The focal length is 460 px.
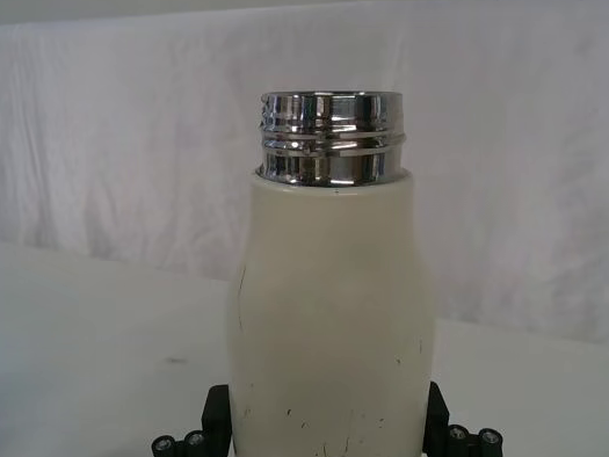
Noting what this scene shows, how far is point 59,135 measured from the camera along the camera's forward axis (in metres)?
0.662

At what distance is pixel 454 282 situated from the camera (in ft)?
1.673

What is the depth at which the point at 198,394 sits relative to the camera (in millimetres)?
352

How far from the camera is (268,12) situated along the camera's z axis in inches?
20.00

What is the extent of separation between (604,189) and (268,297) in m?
0.432

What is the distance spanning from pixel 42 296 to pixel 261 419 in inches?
19.43

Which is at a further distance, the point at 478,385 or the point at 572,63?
the point at 572,63

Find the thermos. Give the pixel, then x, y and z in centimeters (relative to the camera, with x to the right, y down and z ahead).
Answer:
(331, 347), at (0.7, 3.2, 12.0)

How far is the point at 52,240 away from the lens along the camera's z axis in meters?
0.727

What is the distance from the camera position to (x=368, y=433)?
0.130 m

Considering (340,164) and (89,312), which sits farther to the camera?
(89,312)

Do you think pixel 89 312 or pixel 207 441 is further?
pixel 89 312

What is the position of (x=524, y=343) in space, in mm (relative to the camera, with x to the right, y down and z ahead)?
(207, 109, 422)

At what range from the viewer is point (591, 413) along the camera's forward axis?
0.327 meters

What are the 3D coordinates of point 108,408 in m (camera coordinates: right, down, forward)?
(-0.147, 0.135, 0.335)

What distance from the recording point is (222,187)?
0.585m

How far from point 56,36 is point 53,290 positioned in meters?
0.343

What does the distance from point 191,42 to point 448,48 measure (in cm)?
29.3
